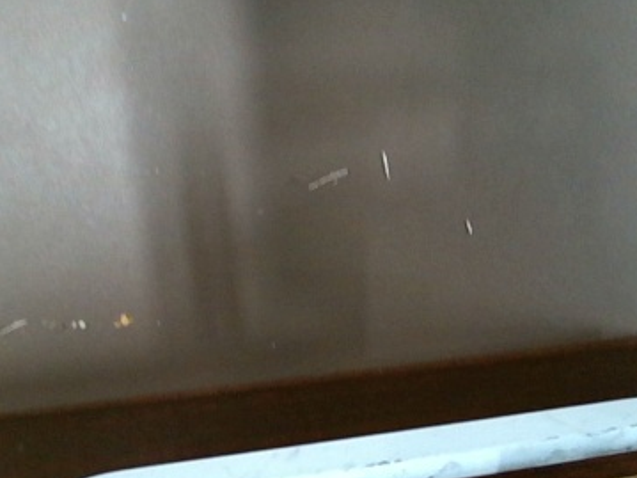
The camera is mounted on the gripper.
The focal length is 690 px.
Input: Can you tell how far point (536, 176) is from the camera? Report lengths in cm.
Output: Approximately 29.7 cm.
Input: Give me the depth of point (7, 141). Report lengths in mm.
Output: Approximately 261 mm.
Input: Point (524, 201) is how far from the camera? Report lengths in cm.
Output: Approximately 29.9 cm.
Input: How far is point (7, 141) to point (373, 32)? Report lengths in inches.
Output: Approximately 5.6 in.
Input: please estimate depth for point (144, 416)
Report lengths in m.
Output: Approximately 0.278 m.
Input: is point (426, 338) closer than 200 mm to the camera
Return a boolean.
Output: False
